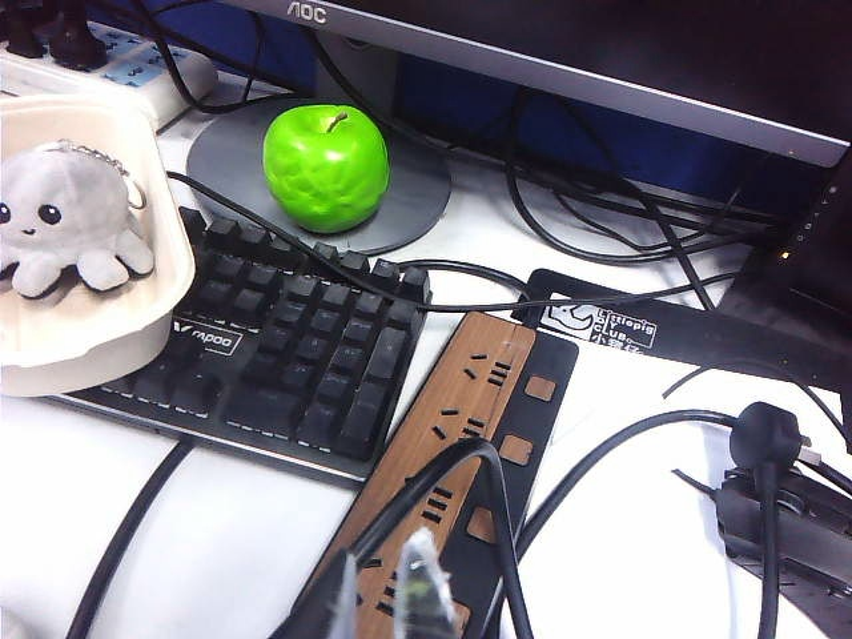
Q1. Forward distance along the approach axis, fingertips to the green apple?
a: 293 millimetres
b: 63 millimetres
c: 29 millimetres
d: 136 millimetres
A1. a

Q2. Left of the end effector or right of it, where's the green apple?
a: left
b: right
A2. a

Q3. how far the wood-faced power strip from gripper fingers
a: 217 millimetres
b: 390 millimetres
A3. a

